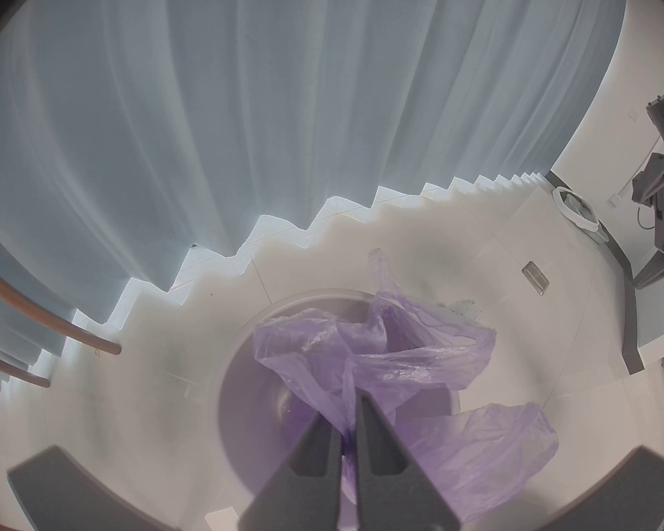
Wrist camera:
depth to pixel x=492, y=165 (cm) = 82
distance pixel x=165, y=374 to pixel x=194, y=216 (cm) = 34
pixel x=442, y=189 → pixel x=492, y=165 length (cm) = 35
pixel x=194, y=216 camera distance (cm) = 39
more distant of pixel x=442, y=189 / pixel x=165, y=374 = pixel x=442, y=189
